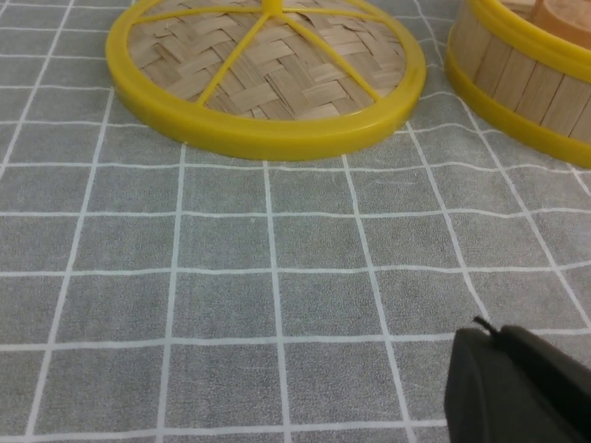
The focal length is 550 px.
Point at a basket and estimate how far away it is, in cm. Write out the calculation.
Location: (573, 100)
Edges: (538, 149), (582, 48)
Span in pixels = sqrt((582 - 538)^2 + (149 - 48)^2) = 110 px
Actual span ≈ 6.3 cm
Distance = focal length * actual span / span in pixels = 550 * 6.3 / 110 = 31.5 cm
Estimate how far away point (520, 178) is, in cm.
31.9
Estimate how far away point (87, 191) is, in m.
0.282
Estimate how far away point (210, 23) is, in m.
0.352
